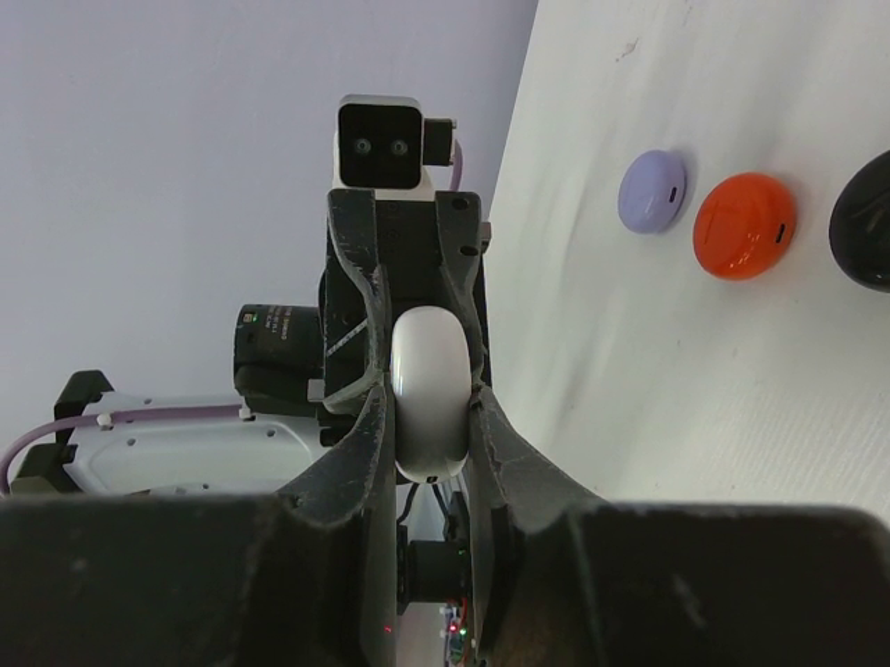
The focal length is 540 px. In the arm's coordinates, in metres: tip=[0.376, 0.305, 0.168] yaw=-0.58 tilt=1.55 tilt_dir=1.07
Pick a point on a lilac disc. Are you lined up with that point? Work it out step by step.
Lilac disc: at (654, 186)
Where the gripper would land if it went straight down: (877, 455)
Error right in the image ≈ -0.037 m
Error up in the image ≈ 0.173 m
Image right, in the arm's axes = (cos(yaw), sin(yaw)) = (cos(-0.58), sin(-0.58)) = (0.836, -0.548)
Image up, in the arm's axes = (-sin(yaw), cos(yaw)) = (0.548, 0.836)
Move = error right × image right + error up × image up = -0.037 × (0.836, -0.548) + 0.173 × (0.548, 0.836) = (0.064, 0.165) m
Target = tip + move = (0.376, 0.305) + (0.064, 0.165) = (0.440, 0.470) m
Distance to move = √(0.064² + 0.165²) = 0.177 m
Lined up (within 0.02 m)? 0.177 ≥ 0.02, so no
